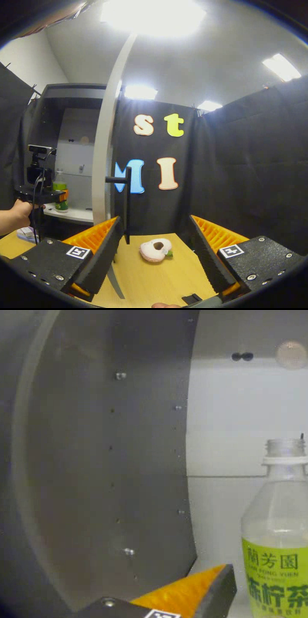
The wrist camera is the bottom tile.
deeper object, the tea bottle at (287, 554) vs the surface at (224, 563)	the surface at (224, 563)
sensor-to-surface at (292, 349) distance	0.334 m
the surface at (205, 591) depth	0.114 m
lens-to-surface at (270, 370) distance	0.354 m
